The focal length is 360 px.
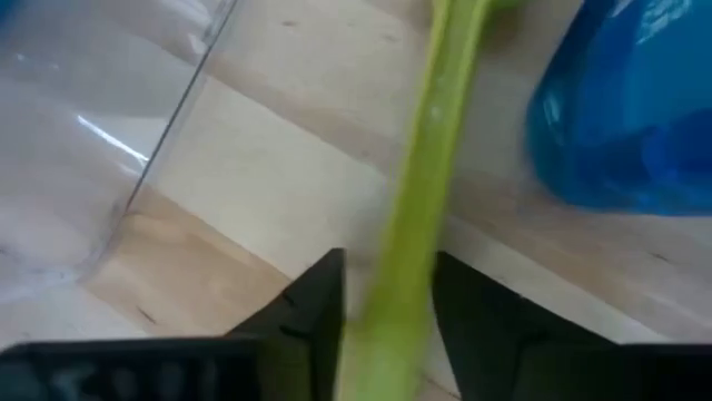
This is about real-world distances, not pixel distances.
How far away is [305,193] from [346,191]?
0.048 feet

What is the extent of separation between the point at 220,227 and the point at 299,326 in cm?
7.7

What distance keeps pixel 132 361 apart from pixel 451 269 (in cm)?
7.3

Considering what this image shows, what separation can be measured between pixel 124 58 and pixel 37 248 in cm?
7.9

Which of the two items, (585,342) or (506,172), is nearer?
(585,342)

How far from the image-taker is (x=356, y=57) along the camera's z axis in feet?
0.415

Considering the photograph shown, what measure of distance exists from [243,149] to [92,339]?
87 mm

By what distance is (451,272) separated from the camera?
0.297ft

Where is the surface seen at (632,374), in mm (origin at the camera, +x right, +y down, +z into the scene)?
(30, 19, 39)

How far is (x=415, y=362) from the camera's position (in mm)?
111

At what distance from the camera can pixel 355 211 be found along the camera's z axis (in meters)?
0.119

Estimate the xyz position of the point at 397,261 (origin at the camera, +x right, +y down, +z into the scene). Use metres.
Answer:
(0.012, 0.018, 0.113)

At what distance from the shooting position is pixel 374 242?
11.7 centimetres

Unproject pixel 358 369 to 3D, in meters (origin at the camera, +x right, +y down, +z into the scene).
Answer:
(0.000, 0.053, 0.114)

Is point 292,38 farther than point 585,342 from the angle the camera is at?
Yes

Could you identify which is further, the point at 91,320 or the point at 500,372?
the point at 91,320

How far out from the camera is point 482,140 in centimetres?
11.7

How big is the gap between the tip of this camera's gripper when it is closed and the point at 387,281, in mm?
6

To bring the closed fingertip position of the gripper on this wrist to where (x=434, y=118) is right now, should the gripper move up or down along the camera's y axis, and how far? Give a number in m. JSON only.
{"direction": "up", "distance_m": 0.046}

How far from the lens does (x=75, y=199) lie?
0.137m

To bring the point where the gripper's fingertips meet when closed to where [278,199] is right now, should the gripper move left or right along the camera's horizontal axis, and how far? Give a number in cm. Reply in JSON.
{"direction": "left", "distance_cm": 3.8}

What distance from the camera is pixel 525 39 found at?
115 mm

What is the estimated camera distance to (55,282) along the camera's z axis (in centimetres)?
13.4

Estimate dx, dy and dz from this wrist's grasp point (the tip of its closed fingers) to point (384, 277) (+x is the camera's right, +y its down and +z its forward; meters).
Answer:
(-0.002, 0.004, 0.004)

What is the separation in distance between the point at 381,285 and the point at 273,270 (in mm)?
37
